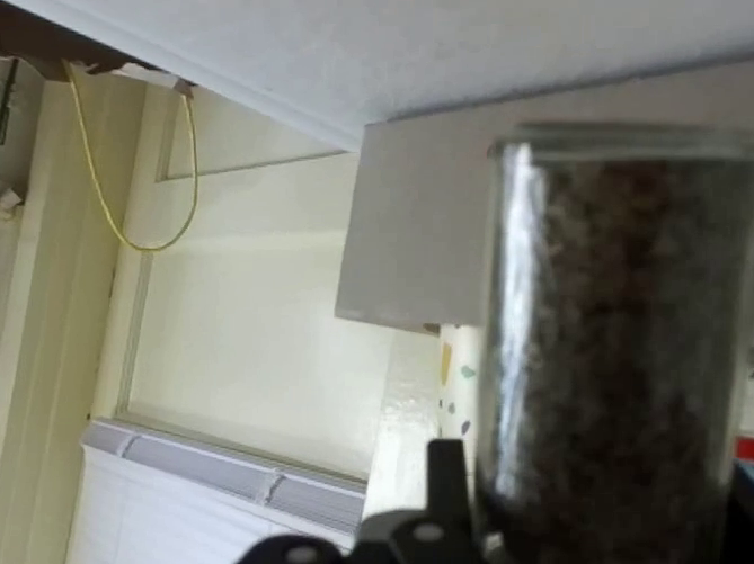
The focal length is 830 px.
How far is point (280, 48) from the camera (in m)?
0.260
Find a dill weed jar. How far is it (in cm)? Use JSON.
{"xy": [632, 205], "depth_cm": 11.4}
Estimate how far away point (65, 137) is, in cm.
131.0
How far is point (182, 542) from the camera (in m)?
1.062
